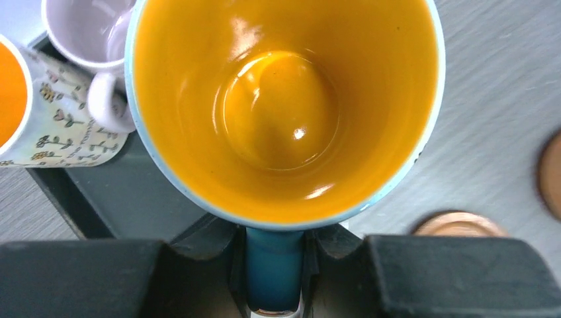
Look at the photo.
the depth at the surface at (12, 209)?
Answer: 0.291 metres.
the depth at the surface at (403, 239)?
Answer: 0.034 metres.
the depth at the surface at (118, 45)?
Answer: 0.284 metres.
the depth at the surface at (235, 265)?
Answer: 0.085 metres.
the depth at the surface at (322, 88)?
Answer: 0.136 metres.
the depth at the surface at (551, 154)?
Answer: 0.274 metres.
